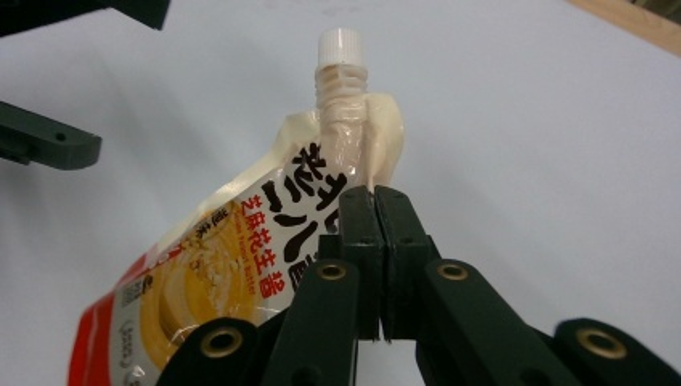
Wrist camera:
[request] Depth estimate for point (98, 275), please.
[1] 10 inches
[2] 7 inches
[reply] 2
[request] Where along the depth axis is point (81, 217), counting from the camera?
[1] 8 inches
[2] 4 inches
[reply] 1
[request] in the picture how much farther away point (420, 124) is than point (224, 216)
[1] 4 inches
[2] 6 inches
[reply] 1
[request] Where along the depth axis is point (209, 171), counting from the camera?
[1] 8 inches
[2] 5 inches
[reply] 1
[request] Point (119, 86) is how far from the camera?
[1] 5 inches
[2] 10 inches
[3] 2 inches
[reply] 2
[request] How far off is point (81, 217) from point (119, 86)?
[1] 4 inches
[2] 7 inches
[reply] 1
